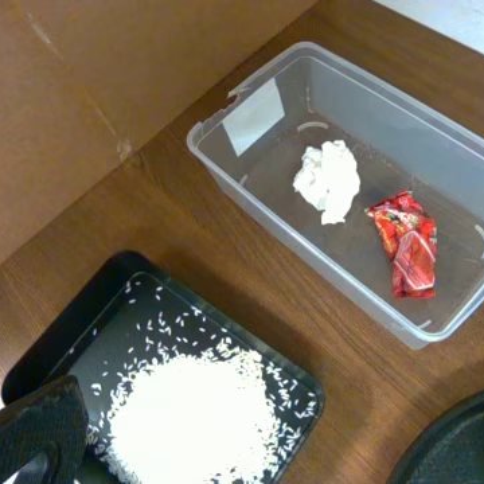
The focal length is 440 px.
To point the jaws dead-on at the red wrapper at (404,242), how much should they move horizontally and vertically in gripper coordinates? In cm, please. The in-plane displacement from the gripper axis to the red wrapper at (404,242) amounts to 10.2 centimetres to the right and 12.2 centimetres down.
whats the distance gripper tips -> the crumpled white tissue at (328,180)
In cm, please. That's about 39.3 centimetres.
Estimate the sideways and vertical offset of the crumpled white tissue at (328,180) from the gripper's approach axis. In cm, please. In the gripper's frame, pointing the fingers straight at the crumpled white tissue at (328,180) calls for a shift of 2.8 centimetres to the right and 7.6 centimetres down.
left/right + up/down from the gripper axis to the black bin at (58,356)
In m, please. To line the gripper up with the black bin at (58,356) in its own frame, it should move 0.253 metres to the left and 0.231 metres down.
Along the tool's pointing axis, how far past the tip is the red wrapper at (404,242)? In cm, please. Still 32.7 centimetres.
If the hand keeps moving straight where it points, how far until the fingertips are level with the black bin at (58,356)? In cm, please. 27.9 centimetres more.
